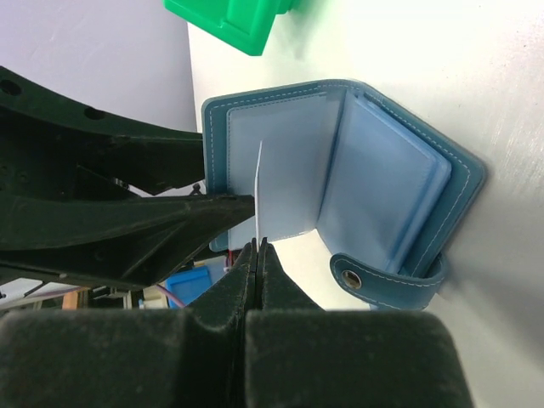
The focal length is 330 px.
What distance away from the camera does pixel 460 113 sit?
0.387ft

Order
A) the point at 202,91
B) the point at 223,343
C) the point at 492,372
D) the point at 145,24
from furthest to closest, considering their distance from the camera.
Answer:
the point at 145,24 → the point at 202,91 → the point at 492,372 → the point at 223,343

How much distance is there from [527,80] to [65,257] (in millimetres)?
183

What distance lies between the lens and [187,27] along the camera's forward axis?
60.7 centimetres

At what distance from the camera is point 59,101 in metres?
0.15

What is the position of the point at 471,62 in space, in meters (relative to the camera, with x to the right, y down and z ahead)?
(0.066, -0.048, 0.111)

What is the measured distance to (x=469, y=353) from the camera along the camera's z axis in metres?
0.13

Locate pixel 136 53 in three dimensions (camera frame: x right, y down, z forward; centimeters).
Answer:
(-25.1, -27.6, 60.1)

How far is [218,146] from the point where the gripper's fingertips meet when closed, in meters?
0.05

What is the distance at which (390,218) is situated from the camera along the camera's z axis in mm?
148

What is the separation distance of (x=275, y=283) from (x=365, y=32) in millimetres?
127

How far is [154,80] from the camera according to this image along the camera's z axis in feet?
2.09

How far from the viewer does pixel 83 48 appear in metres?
0.57

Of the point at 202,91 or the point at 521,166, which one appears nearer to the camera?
the point at 521,166

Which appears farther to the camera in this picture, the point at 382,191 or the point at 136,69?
the point at 136,69

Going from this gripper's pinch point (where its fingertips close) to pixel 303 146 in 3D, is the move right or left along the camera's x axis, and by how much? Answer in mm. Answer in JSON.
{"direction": "right", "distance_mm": 21}

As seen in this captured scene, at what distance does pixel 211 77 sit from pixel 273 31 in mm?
233

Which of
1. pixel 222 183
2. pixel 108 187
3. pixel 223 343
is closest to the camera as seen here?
pixel 223 343

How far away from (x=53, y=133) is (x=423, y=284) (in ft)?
0.57

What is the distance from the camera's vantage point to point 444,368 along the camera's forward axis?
0.03m

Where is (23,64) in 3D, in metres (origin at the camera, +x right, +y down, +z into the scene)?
(-0.417, -0.235, 0.548)

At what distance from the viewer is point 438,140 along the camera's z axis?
12.4cm

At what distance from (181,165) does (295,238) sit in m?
0.13

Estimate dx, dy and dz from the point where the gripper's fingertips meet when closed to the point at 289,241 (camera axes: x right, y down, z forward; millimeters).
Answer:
(20, 13, 152)

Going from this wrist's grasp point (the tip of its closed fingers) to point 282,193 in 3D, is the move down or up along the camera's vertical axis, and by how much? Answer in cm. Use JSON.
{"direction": "up", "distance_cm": 2.7}

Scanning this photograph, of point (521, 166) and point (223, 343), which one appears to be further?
point (521, 166)

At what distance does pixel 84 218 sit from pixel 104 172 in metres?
0.05
